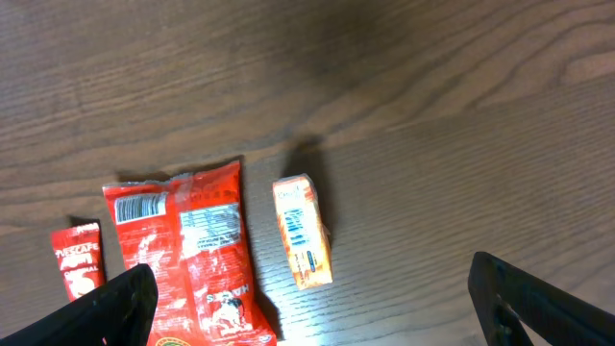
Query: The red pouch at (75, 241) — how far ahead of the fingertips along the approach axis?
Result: Around 0.138 m.
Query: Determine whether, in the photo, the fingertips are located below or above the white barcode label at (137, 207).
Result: Below.
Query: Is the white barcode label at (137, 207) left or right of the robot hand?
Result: Left.
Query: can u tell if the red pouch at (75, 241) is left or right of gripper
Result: Left.
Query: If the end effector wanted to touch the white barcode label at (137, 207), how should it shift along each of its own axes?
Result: Left: 0.127 m, down: 0.051 m and forward: 0.130 m.
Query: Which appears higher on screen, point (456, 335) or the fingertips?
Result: The fingertips.
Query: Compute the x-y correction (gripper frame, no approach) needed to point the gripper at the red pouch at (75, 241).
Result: Left: 0.193 m and down: 0.089 m.
